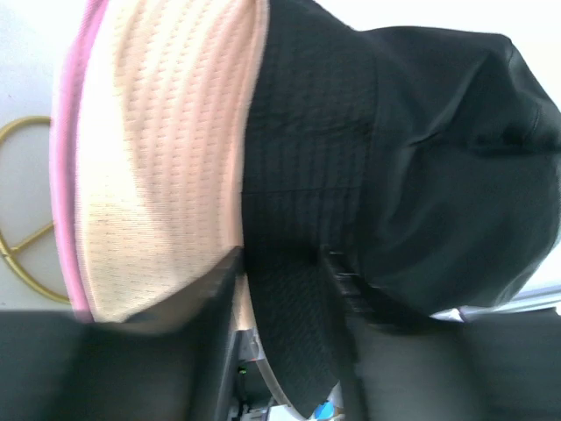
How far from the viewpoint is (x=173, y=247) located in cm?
12.7

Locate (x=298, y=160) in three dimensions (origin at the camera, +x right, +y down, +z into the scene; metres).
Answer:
(0.005, -0.019, 0.122)

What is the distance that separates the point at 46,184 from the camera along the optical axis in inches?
9.35

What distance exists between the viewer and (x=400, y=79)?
13.4 cm

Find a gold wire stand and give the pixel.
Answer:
(26, 242)

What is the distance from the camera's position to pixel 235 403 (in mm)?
442

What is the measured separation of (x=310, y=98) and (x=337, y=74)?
14 mm

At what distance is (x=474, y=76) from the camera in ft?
0.47

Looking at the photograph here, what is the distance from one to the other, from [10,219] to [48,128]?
0.08m

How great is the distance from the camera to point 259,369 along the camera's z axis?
0.48 meters

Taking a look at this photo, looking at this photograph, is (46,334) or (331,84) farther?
(331,84)

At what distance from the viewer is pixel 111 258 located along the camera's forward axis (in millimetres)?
129

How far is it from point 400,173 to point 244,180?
6.4 cm

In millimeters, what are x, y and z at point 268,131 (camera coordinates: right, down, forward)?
(-5, -28, 118)

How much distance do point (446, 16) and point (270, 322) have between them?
60.1 centimetres

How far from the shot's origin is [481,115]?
147mm

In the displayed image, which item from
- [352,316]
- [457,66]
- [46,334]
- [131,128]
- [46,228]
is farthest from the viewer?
[46,228]

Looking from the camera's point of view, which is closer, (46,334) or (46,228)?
(46,334)
